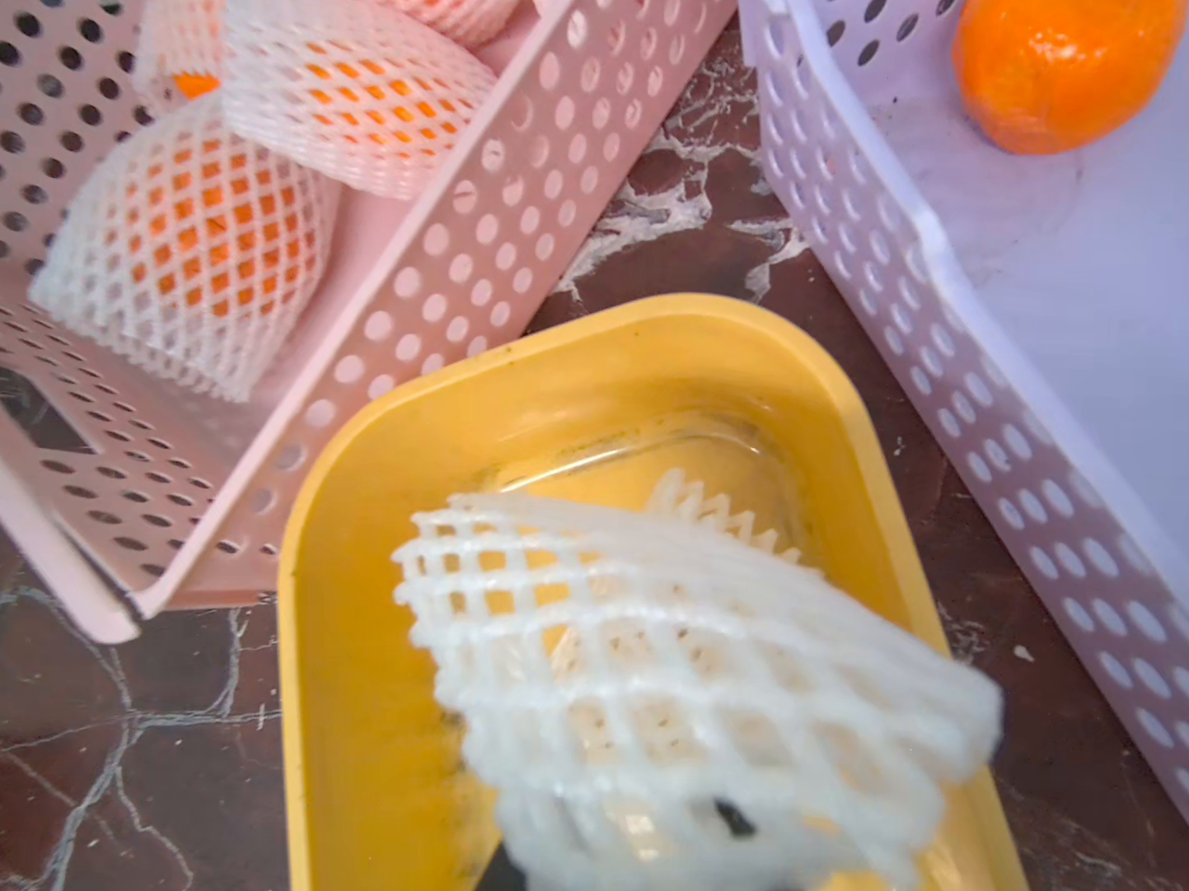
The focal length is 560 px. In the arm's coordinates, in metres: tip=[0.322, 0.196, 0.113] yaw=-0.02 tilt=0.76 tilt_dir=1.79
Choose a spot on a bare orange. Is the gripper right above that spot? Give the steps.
Bare orange: pixel (1060, 67)
Going straight down, the gripper lands at: (696, 731)
Offset right in the image ≈ 0.115 m
Offset up in the image ≈ 0.178 m
Image right, in the arm's axes = (cos(yaw), sin(yaw)) = (cos(-0.02), sin(-0.02)) = (1.000, -0.020)
Image up, in the arm's axes = (-sin(yaw), cos(yaw)) = (0.020, 1.000)
Move = offset right · image right + offset up · image up = 0.115 · (1.000, -0.020) + 0.178 · (0.020, 1.000) = (0.119, 0.176) m
Target = tip + move = (0.322, 0.196) + (0.119, 0.176) = (0.441, 0.372) m
Distance to move = √(0.119² + 0.176²) = 0.212 m
Lined up (within 0.02 m)? 0.212 ≥ 0.02, so no
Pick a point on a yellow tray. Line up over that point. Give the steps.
Yellow tray: pixel (685, 382)
Going straight down, the gripper lands at: (696, 731)
Offset right in the image ≈ 0.003 m
Offset up in the image ≈ 0.103 m
Image right, in the arm's axes = (cos(yaw), sin(yaw)) = (cos(-0.02), sin(-0.02)) = (1.000, -0.020)
Image up, in the arm's axes = (-sin(yaw), cos(yaw)) = (0.020, 1.000)
Move = offset right · image right + offset up · image up = 0.003 · (1.000, -0.020) + 0.103 · (0.020, 1.000) = (0.005, 0.103) m
Target = tip + move = (0.322, 0.196) + (0.005, 0.103) = (0.327, 0.299) m
Distance to move = √(0.005² + 0.103²) = 0.103 m
Lined up before moving (within 0.02 m)? 0.103 ≥ 0.02, so no
